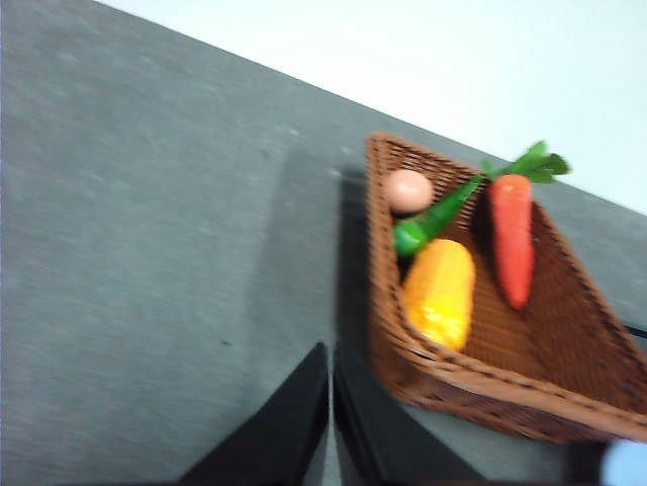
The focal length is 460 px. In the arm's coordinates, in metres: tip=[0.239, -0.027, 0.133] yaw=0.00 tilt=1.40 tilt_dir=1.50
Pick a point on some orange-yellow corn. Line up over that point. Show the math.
Orange-yellow corn: at (440, 292)
Going straight down, the gripper lands: below the image
Offset right in the image ≈ 0.092 m
Offset up in the image ≈ 0.136 m
Image right, in the arm's axes = (cos(yaw), sin(yaw)) = (cos(0.00), sin(0.00)) = (1.000, 0.000)
Image up, in the arm's axes = (-sin(yaw), cos(yaw)) = (0.000, 1.000)
Move = offset right × image right + offset up × image up = 0.092 × (1.000, 0.000) + 0.136 × (0.000, 1.000) = (0.092, 0.136) m
Target = tip + move = (0.239, -0.027) + (0.092, 0.136) = (0.331, 0.109) m
Length of the move = √(0.092² + 0.136²) = 0.164 m
Lined up already (within 0.02 m)? 0.164 ≥ 0.02, so no
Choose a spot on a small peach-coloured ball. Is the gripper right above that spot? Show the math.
Small peach-coloured ball: at (406, 188)
Going straight down, the gripper lands: below the image
Offset right in the image ≈ 0.098 m
Offset up in the image ≈ 0.305 m
Image right, in the arm's axes = (cos(yaw), sin(yaw)) = (cos(0.00), sin(0.00)) = (1.000, 0.000)
Image up, in the arm's axes = (-sin(yaw), cos(yaw)) = (0.000, 1.000)
Move = offset right × image right + offset up × image up = 0.098 × (1.000, 0.000) + 0.305 × (0.000, 1.000) = (0.098, 0.305) m
Target = tip + move = (0.239, -0.027) + (0.098, 0.305) = (0.337, 0.278) m
Length of the move = √(0.098² + 0.305²) = 0.320 m
Lined up (within 0.02 m)? 0.320 ≥ 0.02, so no
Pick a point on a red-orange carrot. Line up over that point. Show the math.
Red-orange carrot: at (513, 236)
Going straight down, the gripper lands: below the image
Offset right in the image ≈ 0.200 m
Offset up in the image ≈ 0.276 m
Image right, in the arm's axes = (cos(yaw), sin(yaw)) = (cos(0.00), sin(0.00)) = (1.000, 0.000)
Image up, in the arm's axes = (-sin(yaw), cos(yaw)) = (0.000, 1.000)
Move = offset right × image right + offset up × image up = 0.200 × (1.000, 0.000) + 0.276 × (0.000, 1.000) = (0.200, 0.276) m
Target = tip + move = (0.239, -0.027) + (0.200, 0.276) = (0.439, 0.249) m
Length of the move = √(0.200² + 0.276²) = 0.341 m
Lined up already (within 0.02 m)? 0.341 ≥ 0.02, so no
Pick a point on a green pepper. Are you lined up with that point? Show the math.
Green pepper: at (434, 217)
Going straight down, the gripper lands: below the image
Offset right in the image ≈ 0.123 m
Offset up in the image ≈ 0.275 m
Image right, in the arm's axes = (cos(yaw), sin(yaw)) = (cos(0.00), sin(0.00)) = (1.000, 0.000)
Image up, in the arm's axes = (-sin(yaw), cos(yaw)) = (0.000, 1.000)
Move = offset right × image right + offset up × image up = 0.123 × (1.000, 0.000) + 0.275 × (0.000, 1.000) = (0.123, 0.275) m
Target = tip + move = (0.239, -0.027) + (0.123, 0.275) = (0.362, 0.248) m
Length of the move = √(0.123² + 0.275²) = 0.301 m
Lined up (within 0.02 m)? 0.301 ≥ 0.02, so no
